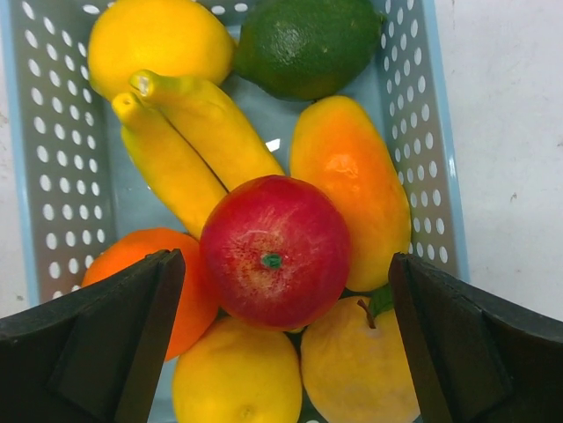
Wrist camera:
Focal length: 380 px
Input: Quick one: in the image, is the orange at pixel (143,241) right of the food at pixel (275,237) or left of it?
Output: left
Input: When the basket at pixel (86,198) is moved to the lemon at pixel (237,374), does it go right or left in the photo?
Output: right
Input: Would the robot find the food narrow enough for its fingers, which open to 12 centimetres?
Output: yep
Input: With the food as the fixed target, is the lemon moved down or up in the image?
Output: up
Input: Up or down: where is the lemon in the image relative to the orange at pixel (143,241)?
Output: down
